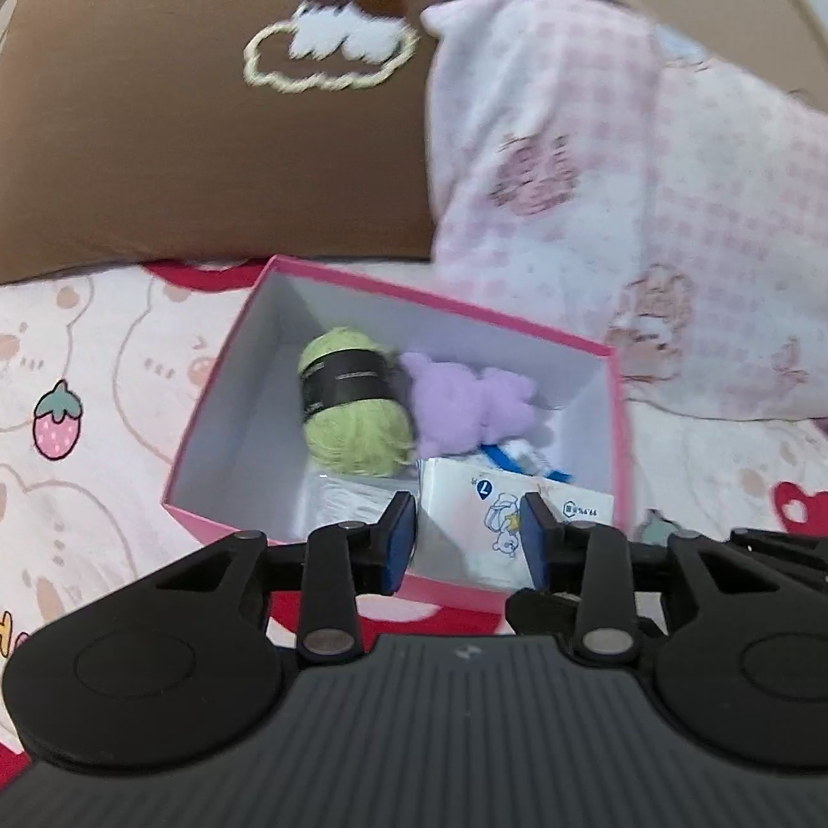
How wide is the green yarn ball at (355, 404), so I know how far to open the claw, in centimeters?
About 7.2 centimeters.
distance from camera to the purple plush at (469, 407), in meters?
About 0.373 meters.
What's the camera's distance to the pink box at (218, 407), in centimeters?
About 29.1 centimeters.
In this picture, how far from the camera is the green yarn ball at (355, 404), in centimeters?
About 33.1 centimeters.
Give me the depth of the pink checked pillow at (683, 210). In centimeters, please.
About 38.9 centimeters.
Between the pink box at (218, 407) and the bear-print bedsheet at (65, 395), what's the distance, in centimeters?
About 21.2 centimeters.
